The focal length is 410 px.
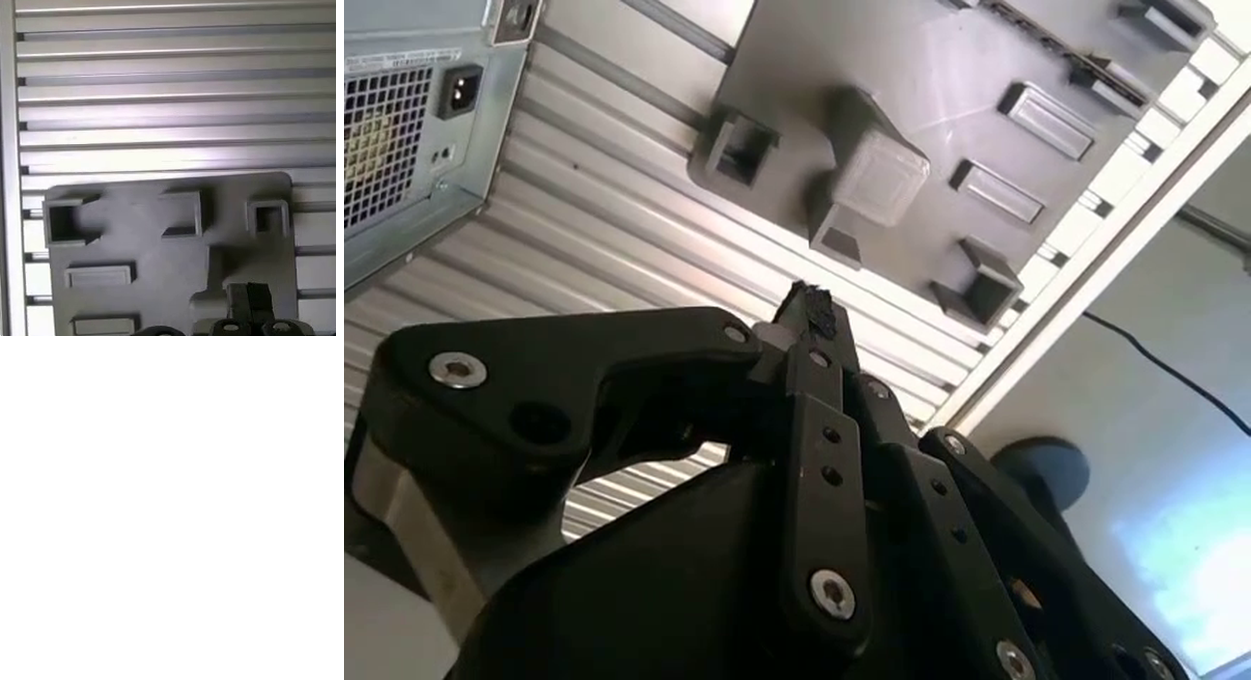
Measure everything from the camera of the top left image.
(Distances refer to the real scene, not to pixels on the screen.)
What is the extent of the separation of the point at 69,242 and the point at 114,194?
0.06 m

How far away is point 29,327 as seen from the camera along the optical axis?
0.39 m

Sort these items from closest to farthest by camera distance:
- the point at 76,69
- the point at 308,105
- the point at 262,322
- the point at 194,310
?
the point at 262,322
the point at 194,310
the point at 308,105
the point at 76,69

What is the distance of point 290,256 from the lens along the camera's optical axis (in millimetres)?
351

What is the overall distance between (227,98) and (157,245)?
0.14 metres

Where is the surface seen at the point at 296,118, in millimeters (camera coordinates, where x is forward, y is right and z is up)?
(352, 113, 43)

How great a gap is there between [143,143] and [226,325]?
26.2cm

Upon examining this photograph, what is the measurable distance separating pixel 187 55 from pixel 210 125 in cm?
6.5

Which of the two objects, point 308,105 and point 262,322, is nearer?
point 262,322

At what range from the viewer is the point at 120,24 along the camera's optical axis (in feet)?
1.21

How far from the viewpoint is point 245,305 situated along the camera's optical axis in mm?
141

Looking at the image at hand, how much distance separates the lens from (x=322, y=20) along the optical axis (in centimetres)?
34.6

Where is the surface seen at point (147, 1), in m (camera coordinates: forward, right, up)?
(0.366, -0.017, 0.147)

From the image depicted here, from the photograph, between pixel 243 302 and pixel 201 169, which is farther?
pixel 201 169

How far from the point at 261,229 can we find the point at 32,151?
215 millimetres

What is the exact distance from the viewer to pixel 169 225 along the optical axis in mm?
361

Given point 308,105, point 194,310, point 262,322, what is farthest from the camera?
point 308,105

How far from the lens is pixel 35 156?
1.260ft

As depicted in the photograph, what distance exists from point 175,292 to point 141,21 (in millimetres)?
241

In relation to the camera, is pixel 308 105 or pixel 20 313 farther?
pixel 20 313

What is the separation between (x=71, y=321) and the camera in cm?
36.6

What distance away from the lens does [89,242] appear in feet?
1.12

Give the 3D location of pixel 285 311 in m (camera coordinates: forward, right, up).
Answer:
(0.351, 0.104, -0.127)
